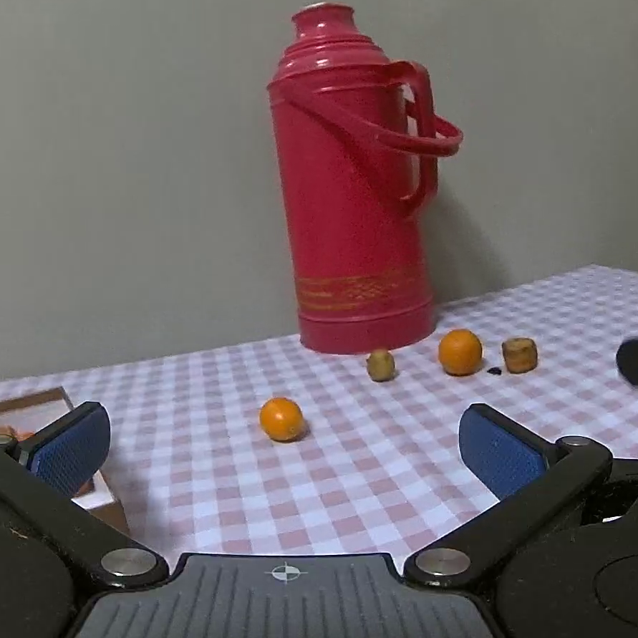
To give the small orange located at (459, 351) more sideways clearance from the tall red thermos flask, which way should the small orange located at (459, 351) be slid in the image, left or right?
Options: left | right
right

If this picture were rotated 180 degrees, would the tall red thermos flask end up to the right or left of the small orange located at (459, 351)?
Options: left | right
right

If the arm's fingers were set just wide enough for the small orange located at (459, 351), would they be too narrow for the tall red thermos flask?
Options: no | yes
yes

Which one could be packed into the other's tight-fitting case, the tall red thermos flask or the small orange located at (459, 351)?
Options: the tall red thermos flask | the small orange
the small orange

